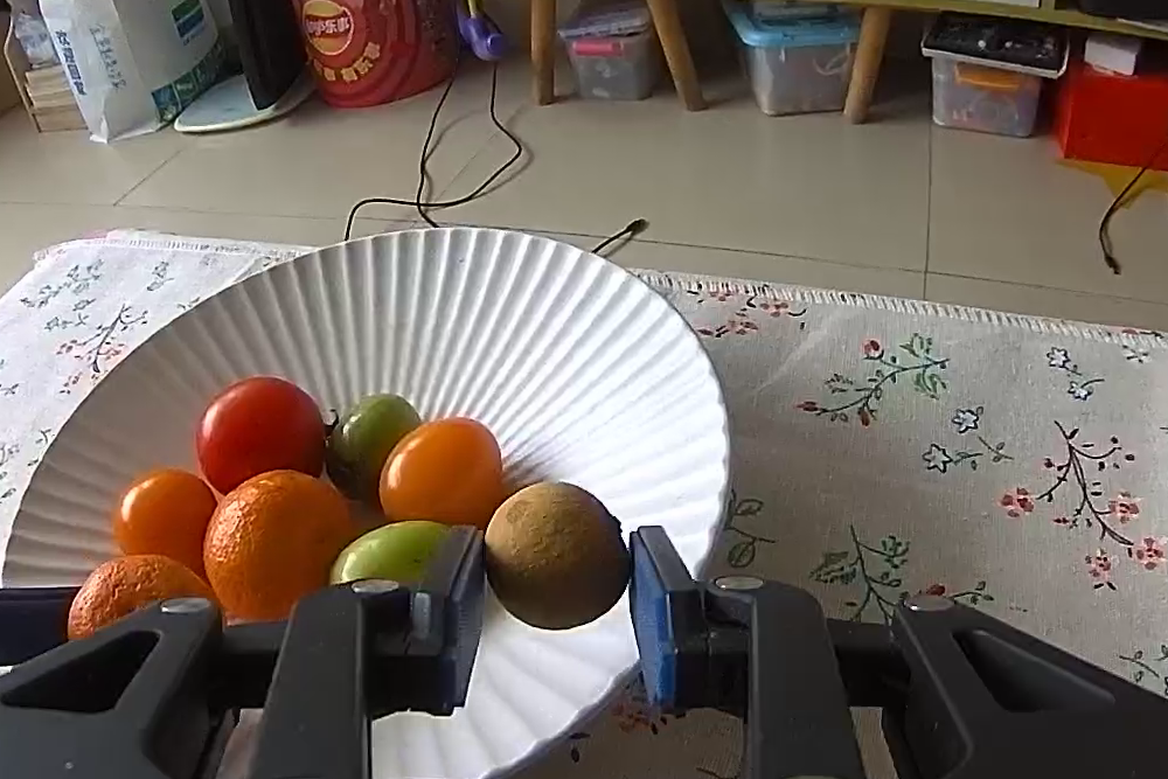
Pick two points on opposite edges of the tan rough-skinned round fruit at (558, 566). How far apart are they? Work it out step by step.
True size ≈ 2.3 cm
Edges: (532, 486), (578, 625)
Apparent size = √((578 − 532)² + (625 − 486)²) = 146 px
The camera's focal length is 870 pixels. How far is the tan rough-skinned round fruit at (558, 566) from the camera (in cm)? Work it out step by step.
Depth = focal length × true size ÷ apparent size = 870 × 2.3 ÷ 146 = 13.7 cm
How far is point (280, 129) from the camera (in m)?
1.312
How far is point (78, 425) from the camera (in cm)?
25.1
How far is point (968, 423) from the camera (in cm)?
24.4
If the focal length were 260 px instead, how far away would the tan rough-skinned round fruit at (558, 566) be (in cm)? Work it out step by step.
Depth = focal length × true size ÷ apparent size = 260 × 2.3 ÷ 146 = 4.1 cm
